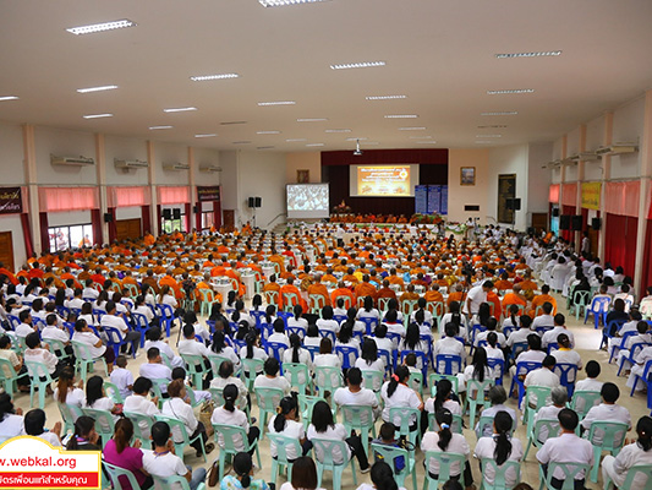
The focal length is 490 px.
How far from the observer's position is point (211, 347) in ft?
22.1

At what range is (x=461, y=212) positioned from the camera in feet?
103

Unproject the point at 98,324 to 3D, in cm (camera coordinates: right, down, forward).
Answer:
(-453, 157, 967)

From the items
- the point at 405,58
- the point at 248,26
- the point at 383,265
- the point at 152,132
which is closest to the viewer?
the point at 248,26

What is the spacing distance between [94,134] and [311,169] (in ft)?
53.9

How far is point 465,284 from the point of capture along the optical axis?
37.6 feet

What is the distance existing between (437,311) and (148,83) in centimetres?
745

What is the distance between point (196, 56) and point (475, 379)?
6364mm

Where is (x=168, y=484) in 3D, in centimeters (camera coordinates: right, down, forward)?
(-133, 202, 411)

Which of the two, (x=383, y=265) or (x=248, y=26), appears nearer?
(x=248, y=26)

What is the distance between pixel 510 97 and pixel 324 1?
8.09 m

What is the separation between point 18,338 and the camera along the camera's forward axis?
762 cm

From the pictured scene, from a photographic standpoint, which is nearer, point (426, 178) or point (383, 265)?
point (383, 265)

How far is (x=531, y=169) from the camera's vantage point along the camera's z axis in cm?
2598

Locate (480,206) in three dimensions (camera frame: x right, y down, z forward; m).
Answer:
(9.79, -2.45, 31.26)

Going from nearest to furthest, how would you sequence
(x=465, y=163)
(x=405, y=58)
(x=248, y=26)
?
(x=248, y=26) → (x=405, y=58) → (x=465, y=163)

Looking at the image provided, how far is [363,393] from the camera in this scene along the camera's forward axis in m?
5.18

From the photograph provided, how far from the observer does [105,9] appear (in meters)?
5.59

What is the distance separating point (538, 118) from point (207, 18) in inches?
517

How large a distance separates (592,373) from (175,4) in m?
6.28

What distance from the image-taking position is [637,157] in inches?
462

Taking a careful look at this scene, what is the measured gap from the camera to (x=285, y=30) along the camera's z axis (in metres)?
6.55

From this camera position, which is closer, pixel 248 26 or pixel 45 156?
pixel 248 26
